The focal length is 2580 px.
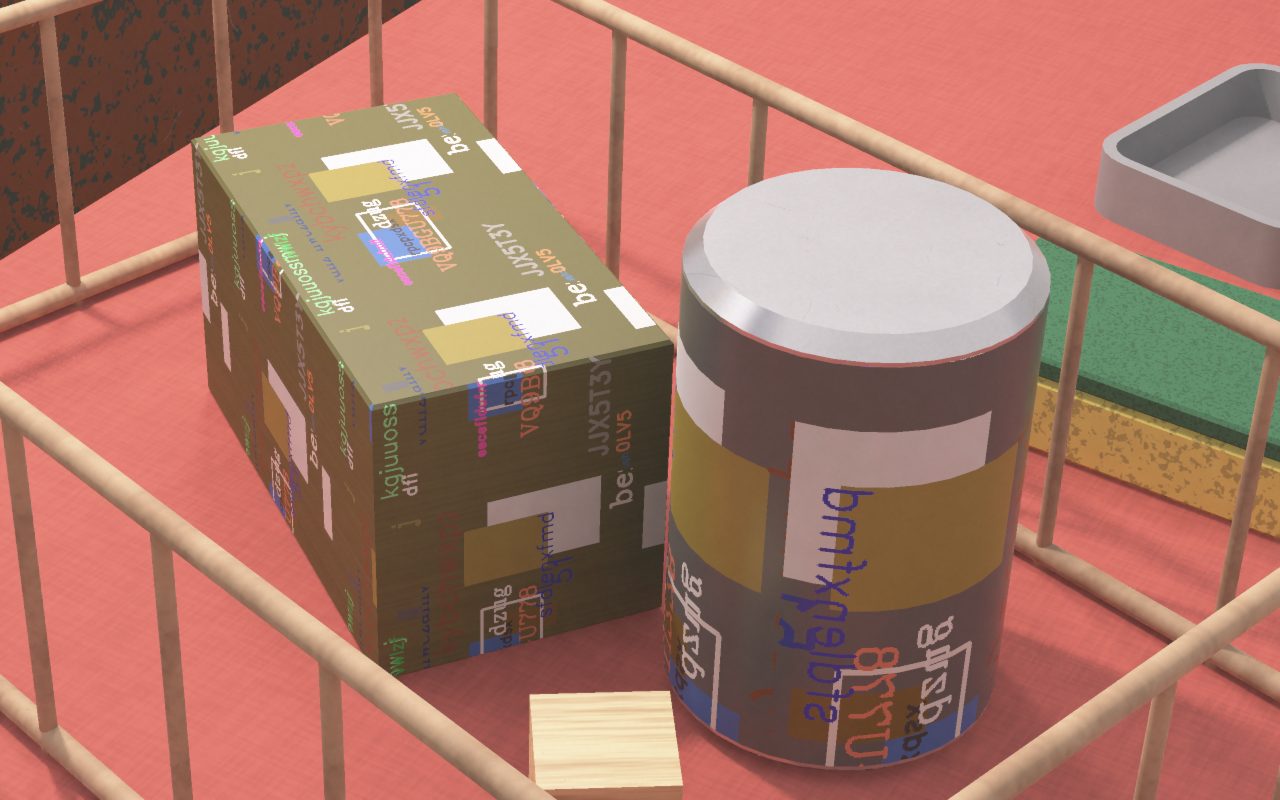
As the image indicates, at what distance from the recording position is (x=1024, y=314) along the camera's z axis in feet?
1.647

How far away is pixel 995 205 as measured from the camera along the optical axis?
578 mm

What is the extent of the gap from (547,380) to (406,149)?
0.102m

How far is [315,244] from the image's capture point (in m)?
0.583

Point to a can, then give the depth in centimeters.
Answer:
(848, 463), 50.1 centimeters

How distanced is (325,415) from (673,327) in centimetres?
14.6

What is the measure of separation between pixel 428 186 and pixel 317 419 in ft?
0.228

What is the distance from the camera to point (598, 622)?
588mm

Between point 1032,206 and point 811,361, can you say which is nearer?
point 811,361

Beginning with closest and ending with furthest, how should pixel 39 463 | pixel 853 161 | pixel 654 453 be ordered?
1. pixel 654 453
2. pixel 39 463
3. pixel 853 161

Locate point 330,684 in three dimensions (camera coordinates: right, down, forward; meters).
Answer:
(-0.053, 0.049, 0.443)

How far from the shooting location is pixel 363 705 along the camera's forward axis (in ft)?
1.847

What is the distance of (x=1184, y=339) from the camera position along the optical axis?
0.647m

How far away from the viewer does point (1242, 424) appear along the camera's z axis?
0.616 meters

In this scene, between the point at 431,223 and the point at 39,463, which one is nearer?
the point at 431,223

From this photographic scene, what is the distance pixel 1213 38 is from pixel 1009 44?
0.070 metres

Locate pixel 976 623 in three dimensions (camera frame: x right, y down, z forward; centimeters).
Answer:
(7.0, 4.7, 53.8)

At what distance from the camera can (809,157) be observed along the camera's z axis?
2.563 feet
